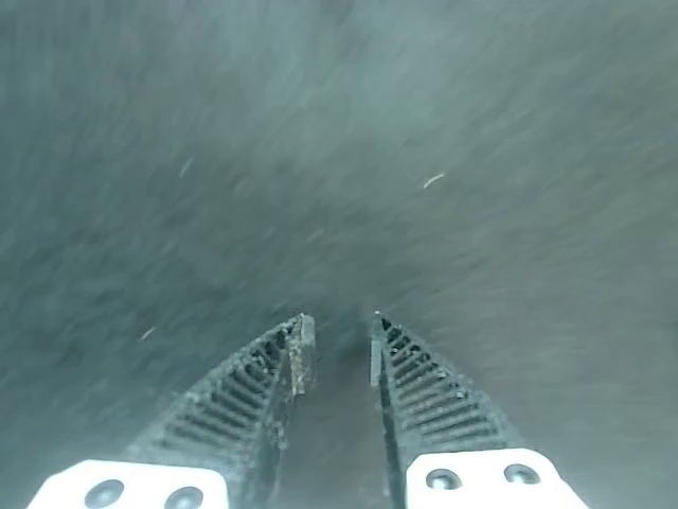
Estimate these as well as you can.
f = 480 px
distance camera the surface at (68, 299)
Estimated at 11.6cm.

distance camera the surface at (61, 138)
Estimated at 11.5cm.

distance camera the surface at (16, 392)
Estimated at 11.4cm.

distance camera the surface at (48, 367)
Estimated at 11.5cm.

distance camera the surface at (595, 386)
Estimated at 14.6cm.

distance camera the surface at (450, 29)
Estimated at 13.4cm.

